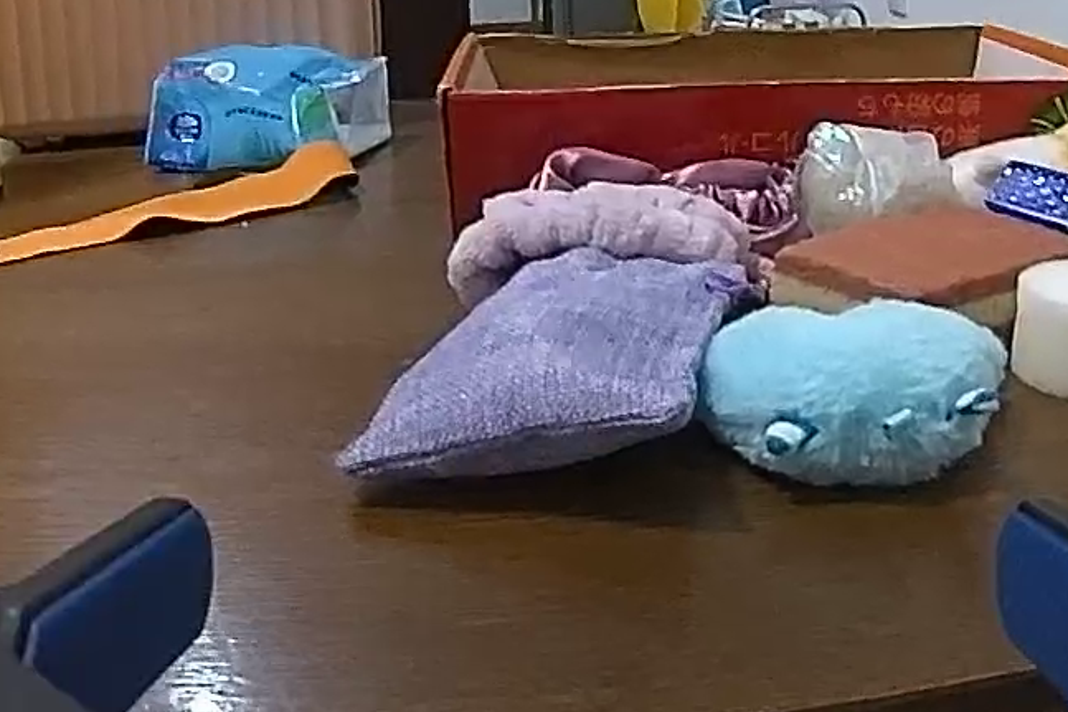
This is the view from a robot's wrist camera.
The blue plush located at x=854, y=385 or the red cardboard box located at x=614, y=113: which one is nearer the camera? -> the blue plush
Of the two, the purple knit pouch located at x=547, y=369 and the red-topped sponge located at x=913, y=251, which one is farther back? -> the red-topped sponge
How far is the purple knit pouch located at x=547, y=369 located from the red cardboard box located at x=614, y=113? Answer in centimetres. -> roughly 23.6 cm
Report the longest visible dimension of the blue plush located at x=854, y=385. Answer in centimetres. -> roughly 8.1 cm
